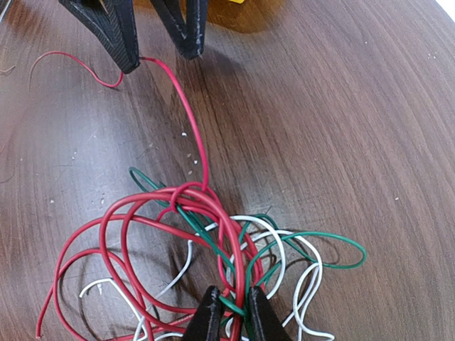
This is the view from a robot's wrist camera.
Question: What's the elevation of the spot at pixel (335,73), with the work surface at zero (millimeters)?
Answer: Measured up from the work surface, the spot at pixel (335,73) is at 0 mm.

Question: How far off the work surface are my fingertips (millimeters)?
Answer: To bring its tips level with the work surface, the hand must descend 49 mm.

